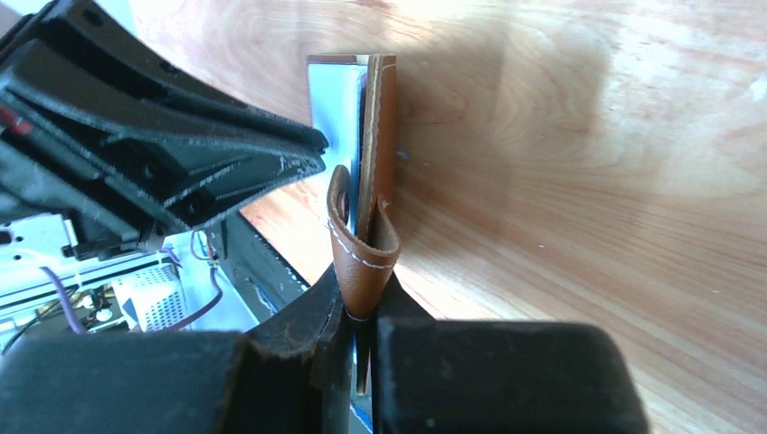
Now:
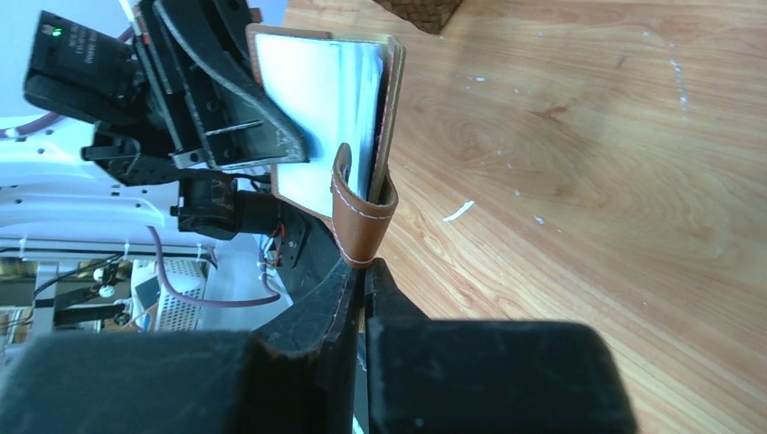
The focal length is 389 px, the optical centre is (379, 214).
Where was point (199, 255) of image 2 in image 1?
[160, 260]
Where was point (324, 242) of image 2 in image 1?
[240, 227]
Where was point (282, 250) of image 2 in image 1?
[211, 243]
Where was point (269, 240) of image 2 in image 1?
[199, 234]
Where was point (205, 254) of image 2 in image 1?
[166, 258]
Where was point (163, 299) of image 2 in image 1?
[146, 311]
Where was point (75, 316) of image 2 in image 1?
hidden
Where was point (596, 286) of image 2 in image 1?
[482, 231]
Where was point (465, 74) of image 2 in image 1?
out of view
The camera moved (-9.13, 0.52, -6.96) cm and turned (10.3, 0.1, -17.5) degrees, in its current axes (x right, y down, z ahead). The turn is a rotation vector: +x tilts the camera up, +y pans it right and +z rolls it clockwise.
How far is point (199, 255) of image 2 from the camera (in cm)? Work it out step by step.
Match in image 1: (160, 260)
Lens distortion: small
Without the rotation = (160, 260) rotated by (-10.3, -0.1, 17.5) degrees = (140, 261)
Disparity in x = 140 − 199 = -59 px
Pixels from centre = 140 − 379 = -239 px
Depth = (focal length × move right − pixels from centre × move ahead) ÷ disparity = (389 × (-9.13) − (-239) × (-6.96)) ÷ (-59) = (-3551.57 − 1663.44) ÷ (-59) = -5215.01 ÷ (-59) = 88.4 cm
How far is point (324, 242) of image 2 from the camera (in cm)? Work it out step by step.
Match in image 1: (240, 227)
Lens distortion: small
Without the rotation = (240, 227) rotated by (-10.3, -0.1, 17.5) degrees = (229, 253)
Disparity in x = 229 − 324 = -95 px
Pixels from centre = 229 − 379 = -150 px
Depth = (focal length × move right − pixels from centre × move ahead) ÷ disparity = (389 × (-9.13) − (-150) × (-6.96)) ÷ (-95) = (-3551.57 − 1044) ÷ (-95) = -4595.57 ÷ (-95) = 48.4 cm
